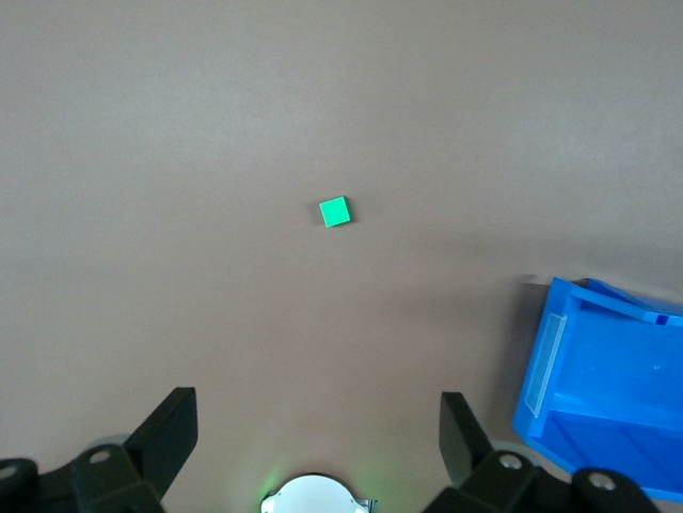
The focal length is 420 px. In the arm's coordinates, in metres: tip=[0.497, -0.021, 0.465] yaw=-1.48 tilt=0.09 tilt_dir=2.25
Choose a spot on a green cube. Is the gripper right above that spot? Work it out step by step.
Green cube: at (335, 208)
Going straight down, the gripper lands at: (360, 260)
Offset right in the picture ≈ -0.031 m
Offset up in the picture ≈ 0.078 m
Picture right, in the arm's axes = (cos(yaw), sin(yaw)) = (cos(-1.48), sin(-1.48)) = (0.091, -0.996)
Picture up, in the arm's axes = (-sin(yaw), cos(yaw)) = (0.996, 0.091)
Move = offset right × picture right + offset up × picture up = -0.031 × (0.091, -0.996) + 0.078 × (0.996, 0.091) = (0.075, 0.038) m
Goal = tip + move = (0.497, -0.021) + (0.075, 0.038) = (0.572, 0.017) m
Distance to move = √(0.075² + 0.038²) = 0.084 m
Lined up (within 0.02 m)? 0.084 ≥ 0.02, so no
